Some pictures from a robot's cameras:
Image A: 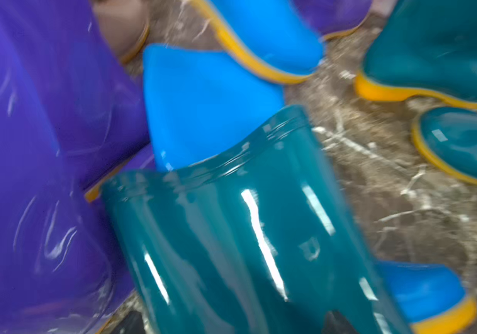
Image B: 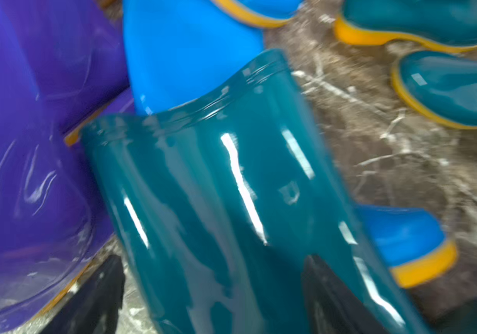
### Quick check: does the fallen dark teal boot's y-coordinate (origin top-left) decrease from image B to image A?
no

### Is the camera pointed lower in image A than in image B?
no

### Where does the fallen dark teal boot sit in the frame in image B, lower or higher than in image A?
higher

